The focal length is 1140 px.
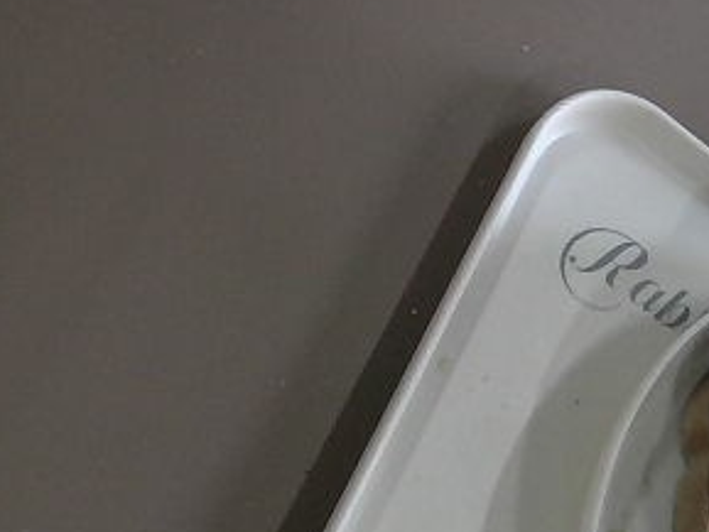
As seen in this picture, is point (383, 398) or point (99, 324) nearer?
point (99, 324)

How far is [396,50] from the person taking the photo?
31.5 centimetres

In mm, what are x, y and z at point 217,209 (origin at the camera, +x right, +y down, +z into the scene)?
(-34, -14, 288)

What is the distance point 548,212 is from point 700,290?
0.190 feet

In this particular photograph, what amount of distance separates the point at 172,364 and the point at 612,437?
0.407ft

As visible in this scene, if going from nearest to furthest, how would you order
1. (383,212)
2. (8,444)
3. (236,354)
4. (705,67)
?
(8,444)
(236,354)
(383,212)
(705,67)

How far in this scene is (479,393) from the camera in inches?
12.01

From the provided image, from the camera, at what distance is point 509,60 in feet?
1.08

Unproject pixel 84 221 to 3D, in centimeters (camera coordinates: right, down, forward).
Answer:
(-6.2, -1.0, 27.5)

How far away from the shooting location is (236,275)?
286 millimetres

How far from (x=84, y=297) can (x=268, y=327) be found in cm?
4.4

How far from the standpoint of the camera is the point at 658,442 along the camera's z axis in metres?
0.33

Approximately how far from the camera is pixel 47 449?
263 millimetres

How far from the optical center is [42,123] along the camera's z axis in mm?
276

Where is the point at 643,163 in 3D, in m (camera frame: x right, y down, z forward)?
(0.088, -0.031, 0.339)

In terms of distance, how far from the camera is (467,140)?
1.045ft

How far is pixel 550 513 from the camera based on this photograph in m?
0.31

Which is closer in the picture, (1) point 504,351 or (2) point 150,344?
(2) point 150,344

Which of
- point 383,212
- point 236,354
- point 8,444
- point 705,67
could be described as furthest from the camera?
point 705,67

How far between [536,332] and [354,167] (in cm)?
6.8

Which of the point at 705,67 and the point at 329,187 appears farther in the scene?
the point at 705,67
